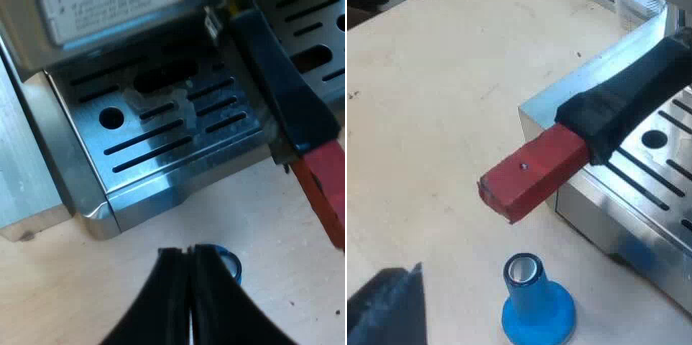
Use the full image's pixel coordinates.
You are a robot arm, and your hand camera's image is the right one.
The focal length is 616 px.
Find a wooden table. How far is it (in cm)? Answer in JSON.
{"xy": [381, 137], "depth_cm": 57.0}
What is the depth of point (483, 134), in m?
0.558
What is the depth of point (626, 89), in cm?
28.3
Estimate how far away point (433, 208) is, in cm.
50.9
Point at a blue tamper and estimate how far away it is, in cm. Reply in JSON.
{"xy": [533, 307], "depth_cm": 39.1}
